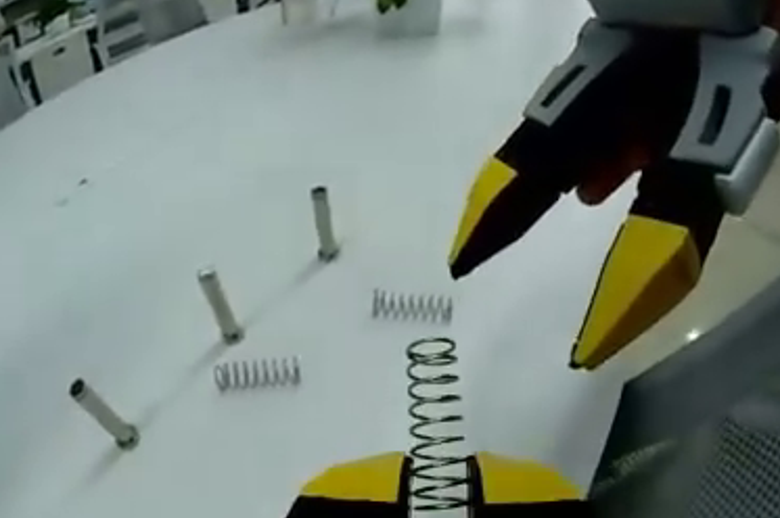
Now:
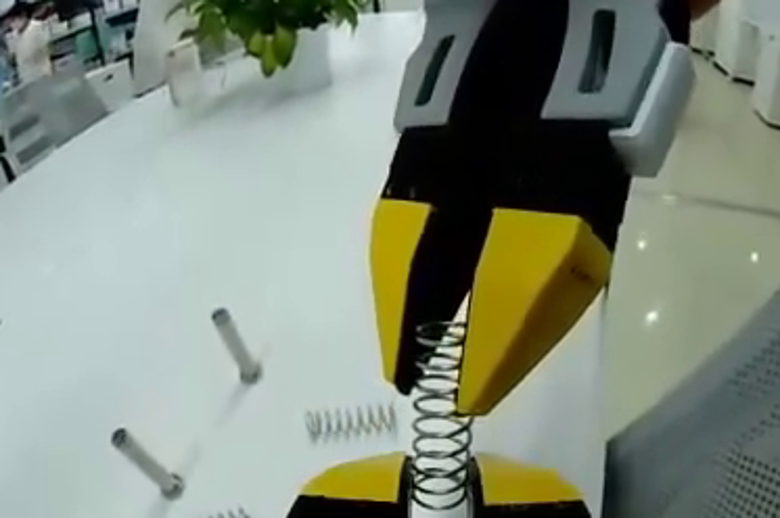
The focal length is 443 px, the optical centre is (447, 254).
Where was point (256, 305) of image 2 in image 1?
[349, 195]
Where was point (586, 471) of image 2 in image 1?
[604, 398]
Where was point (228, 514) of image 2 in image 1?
[282, 362]
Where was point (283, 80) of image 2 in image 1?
[395, 18]
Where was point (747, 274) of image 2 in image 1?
out of view
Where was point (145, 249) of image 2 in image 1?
[244, 139]
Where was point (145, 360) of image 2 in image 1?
[230, 228]
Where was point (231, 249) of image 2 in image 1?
[327, 153]
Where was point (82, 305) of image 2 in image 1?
[173, 176]
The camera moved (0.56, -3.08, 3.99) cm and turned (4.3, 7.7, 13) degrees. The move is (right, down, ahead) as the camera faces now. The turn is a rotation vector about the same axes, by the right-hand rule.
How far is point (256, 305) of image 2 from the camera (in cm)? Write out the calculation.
Match in image 1: (349, 195)
Lens distortion: too large to triangulate
Estimated depth: about 31.9 cm
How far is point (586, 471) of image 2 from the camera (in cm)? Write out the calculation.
Match in image 1: (604, 398)
Lens distortion: too large to triangulate
Estimated depth: about 20.8 cm
